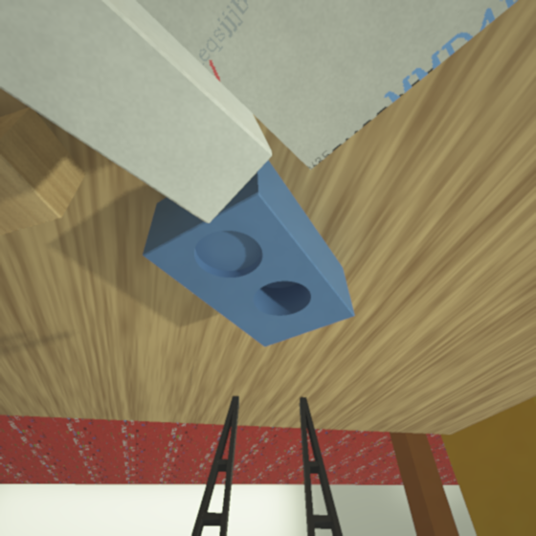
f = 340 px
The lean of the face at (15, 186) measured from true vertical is 90 degrees.
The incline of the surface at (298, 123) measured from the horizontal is 0 degrees.
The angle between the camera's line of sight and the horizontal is 42 degrees.
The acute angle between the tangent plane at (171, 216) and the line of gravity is 0 degrees.
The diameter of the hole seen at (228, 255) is 0.03 metres.
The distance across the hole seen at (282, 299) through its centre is 0.03 metres.
